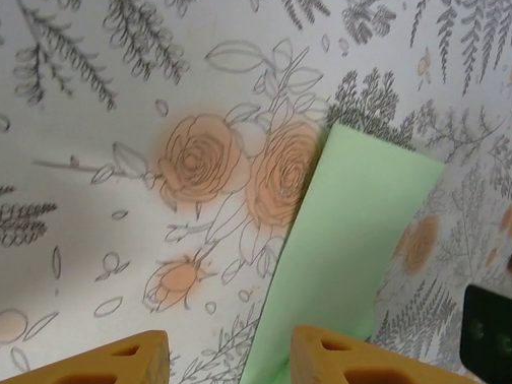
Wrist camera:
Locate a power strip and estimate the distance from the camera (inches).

I can't see the power strip here.

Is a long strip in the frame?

yes

